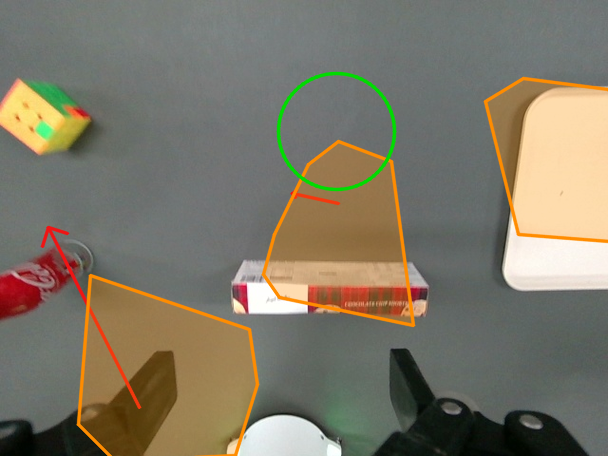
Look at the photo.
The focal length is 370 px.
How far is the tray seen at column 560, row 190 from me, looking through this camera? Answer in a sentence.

The image puts the tray seen at column 560, row 190 at a depth of 19.0 inches.

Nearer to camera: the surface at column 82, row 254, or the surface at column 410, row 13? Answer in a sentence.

Of the two, the surface at column 82, row 254 and the surface at column 410, row 13, the one nearest the camera is the surface at column 410, row 13.

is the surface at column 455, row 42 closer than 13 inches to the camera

no

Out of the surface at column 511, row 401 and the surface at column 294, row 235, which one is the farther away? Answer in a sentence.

Comparing how far the surface at column 511, row 401 and the surface at column 294, row 235 are from the camera, the farther is the surface at column 511, row 401.

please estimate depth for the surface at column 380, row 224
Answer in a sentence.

The range from the camera to the surface at column 380, row 224 is 19.6 inches.

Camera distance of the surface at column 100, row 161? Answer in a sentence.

Seen from the camera, the surface at column 100, row 161 lies at a depth of 18.6 inches.

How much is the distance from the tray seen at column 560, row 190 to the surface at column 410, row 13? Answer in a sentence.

The vector from the tray seen at column 560, row 190 to the surface at column 410, row 13 has a length of 11.7 inches.

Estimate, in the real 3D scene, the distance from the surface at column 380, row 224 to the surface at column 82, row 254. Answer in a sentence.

Measured point to point, the surface at column 380, row 224 and the surface at column 82, row 254 are 16.1 inches apart.

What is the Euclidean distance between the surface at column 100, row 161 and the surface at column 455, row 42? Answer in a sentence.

The surface at column 100, row 161 and the surface at column 455, row 42 are 18.3 inches apart.

